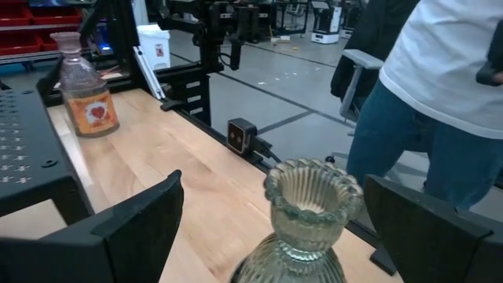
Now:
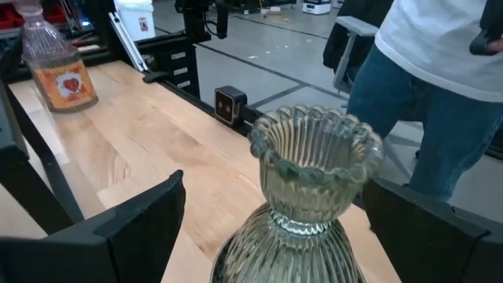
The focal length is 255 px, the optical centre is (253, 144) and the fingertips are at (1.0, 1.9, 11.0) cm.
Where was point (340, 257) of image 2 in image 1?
[333, 281]
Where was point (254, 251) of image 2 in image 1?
[263, 273]
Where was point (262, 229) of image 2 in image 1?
[271, 254]
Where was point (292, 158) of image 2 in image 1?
[295, 199]
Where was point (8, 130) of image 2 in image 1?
[62, 162]
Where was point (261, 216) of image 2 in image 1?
[269, 244]
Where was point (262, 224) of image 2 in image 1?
[271, 250]
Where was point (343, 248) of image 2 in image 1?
[336, 274]
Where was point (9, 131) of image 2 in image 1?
[64, 162]
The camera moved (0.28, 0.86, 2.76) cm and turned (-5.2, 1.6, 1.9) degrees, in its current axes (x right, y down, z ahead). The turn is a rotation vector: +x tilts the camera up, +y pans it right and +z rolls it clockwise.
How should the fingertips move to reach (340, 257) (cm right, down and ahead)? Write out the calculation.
Same point in image 1: (333, 281)
Lens distortion: small
Corrected for the turn = (333, 281) rotated by (5.2, -1.6, -1.9) degrees = (326, 249)
Parallax in x = 326 − 340 = -14 px
Pixels from centre = 326 − 253 = 73 px
Depth = (focal length × move right − pixels from centre × move ahead) ÷ parallax = (255 × 0.28 − 73 × 2.76) ÷ (-14) = (71.4 − 201.48) ÷ (-14) = -130.08 ÷ (-14) = 9.3 cm
Right of the camera = (x − centre x) × depth ÷ focal length = (340 − 253) × 9.3 ÷ 255 = 3.2 cm
Down from the camera = (y − centre y) × depth ÷ focal length = (257 − 144) × 9.3 ÷ 255 = 4.1 cm
From the fingertips = (right, down, depth) − fingertips = (3.2, 4.1, 9.3) − (1.0, 1.9, 11.0) = (2.2, 2.2, -1.7) cm
If I closed now, would that point be between the fingertips? maybe
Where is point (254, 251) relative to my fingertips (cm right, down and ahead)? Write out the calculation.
Same point in image 1: (263, 273)
Lens distortion: small
Corrected for the turn = (263, 273) rotated by (5.2, -1.6, -1.9) degrees = (259, 245)
Parallax in y = 245 − 251 = -6 px, too small to triangulate
Estimated depth ≈ 9.2 cm
Right of the camera = (x − centre x) × depth ÷ focal length = (254 − 253) × 9.2 ÷ 255 = 0.0 cm
Down from the camera = (y − centre y) × depth ÷ focal length = (251 − 144) × 9.2 ÷ 255 = 3.9 cm
From the fingertips = (right, down, depth) − fingertips = (0.0, 3.9, 9.2) − (1.0, 1.9, 11.0) = (-1.0, 2.0, -1.8) cm
If I closed now, would that point be between the fingertips? maybe
